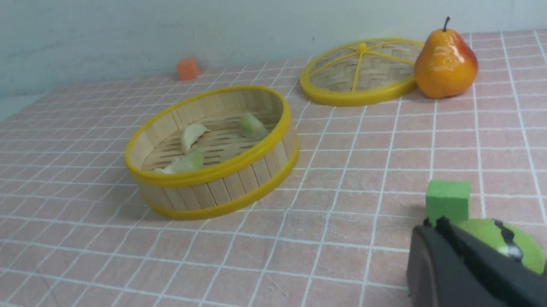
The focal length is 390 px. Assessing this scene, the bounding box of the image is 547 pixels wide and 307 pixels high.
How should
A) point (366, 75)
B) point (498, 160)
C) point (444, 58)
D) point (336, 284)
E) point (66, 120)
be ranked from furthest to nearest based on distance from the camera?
point (66, 120) > point (366, 75) > point (444, 58) > point (498, 160) > point (336, 284)

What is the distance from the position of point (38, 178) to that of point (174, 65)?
365mm

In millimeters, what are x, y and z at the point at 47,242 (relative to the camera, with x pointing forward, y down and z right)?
(492, 106, -286)

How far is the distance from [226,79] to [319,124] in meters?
0.29

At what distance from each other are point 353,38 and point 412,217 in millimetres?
430

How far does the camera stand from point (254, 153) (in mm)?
407

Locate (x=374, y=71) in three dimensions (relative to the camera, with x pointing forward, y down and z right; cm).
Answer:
(58.4, -13.2, 15.3)

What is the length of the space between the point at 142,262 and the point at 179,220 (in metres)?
0.06

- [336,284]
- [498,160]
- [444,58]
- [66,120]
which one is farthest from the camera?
[66,120]

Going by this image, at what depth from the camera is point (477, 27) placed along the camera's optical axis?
63.7 centimetres

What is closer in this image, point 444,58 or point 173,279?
point 173,279

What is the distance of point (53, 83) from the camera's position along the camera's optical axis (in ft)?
3.29

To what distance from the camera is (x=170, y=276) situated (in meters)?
0.40

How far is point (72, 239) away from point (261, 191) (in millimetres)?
248

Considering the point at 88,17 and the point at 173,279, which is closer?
the point at 173,279

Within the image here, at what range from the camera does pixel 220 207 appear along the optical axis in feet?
1.41

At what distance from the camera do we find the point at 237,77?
764 mm

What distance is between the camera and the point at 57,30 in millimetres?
894

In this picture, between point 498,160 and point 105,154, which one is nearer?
point 498,160

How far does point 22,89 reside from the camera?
1045mm

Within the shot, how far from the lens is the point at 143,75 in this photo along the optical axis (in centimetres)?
90.7

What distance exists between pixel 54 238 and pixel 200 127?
0.23 m

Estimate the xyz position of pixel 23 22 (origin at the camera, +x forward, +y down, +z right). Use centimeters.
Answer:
(90.6, -31.9, -58.4)
